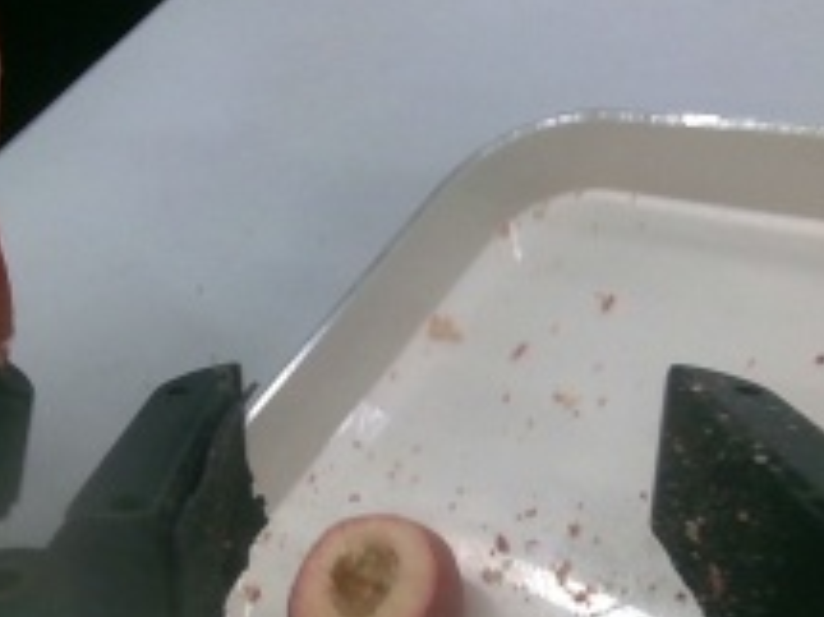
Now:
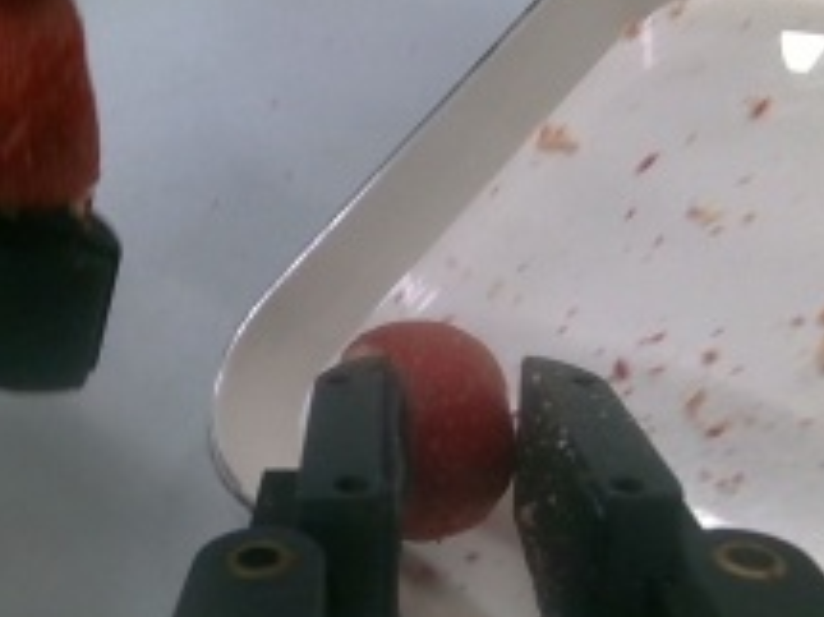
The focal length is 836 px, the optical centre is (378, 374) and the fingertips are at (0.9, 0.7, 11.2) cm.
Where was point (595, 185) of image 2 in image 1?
[477, 372]
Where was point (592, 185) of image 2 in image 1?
[474, 372]
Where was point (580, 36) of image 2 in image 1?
[461, 234]
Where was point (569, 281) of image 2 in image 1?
[457, 461]
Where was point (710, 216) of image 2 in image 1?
[571, 401]
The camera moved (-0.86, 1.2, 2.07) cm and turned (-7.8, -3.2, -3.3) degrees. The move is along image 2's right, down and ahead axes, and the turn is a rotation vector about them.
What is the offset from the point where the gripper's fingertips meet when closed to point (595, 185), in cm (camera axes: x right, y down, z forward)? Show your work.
In image 1: (477, 372)
Lens distortion: small
Corrected for the turn = (477, 372) rotated by (7.8, 3.2, 3.3) degrees = (529, 264)
Parallax in y = 264 − 185 = 79 px
Pixels from centre = 264 − 374 = -110 px
Depth = (focal length × move down − pixels from centre × move ahead) / parallax = (836 × 1.2 − (-110) × 2.07) / 79 = (1003.2 − (-227.7)) / 79 = 1230.9 / 79 = 15.6 cm
Right of the camera = (x − centre x) × depth / focal length = (595 − 378) × 15.6 / 836 = 4.0 cm
Down from the camera = (y − centre y) × depth / focal length = (185 − 374) × 15.6 / 836 = -3.5 cm
Offset = (right, down, depth) − fingertips = (4.0, -3.5, 15.6) − (0.9, 0.7, 11.2) = (3.1, -4.2, 4.4) cm
Between the fingers? no
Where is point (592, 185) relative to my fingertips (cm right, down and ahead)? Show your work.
In image 1: (474, 372)
Lens distortion: small
Corrected for the turn = (474, 372) rotated by (7.8, 3.2, 3.3) degrees = (526, 264)
Parallax in y = 264 − 185 = 79 px
Pixels from centre = 264 − 374 = -110 px
Depth = (focal length × move down − pixels from centre × move ahead) / parallax = (836 × 1.2 − (-110) × 2.07) / 79 = (1003.2 − (-227.7)) / 79 = 1230.9 / 79 = 15.6 cm
Right of the camera = (x − centre x) × depth / focal length = (592 − 378) × 15.6 / 836 = 4.0 cm
Down from the camera = (y − centre y) × depth / focal length = (185 − 374) × 15.6 / 836 = -3.5 cm
Offset = (right, down, depth) − fingertips = (4.0, -3.5, 15.6) − (0.9, 0.7, 11.2) = (3.1, -4.2, 4.4) cm
Between the fingers? no
